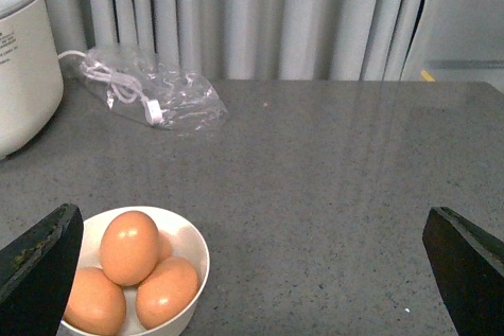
<question>left or right to line up w/ the bowl at (190, 248)?</question>
<answer>Left</answer>
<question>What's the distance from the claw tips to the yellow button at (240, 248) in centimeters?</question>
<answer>I can't answer that: there isn't a yellow button in the photo.</answer>
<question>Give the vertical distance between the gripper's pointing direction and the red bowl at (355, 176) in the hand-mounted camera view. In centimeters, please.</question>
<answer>There isn't a red bowl in this view.</answer>
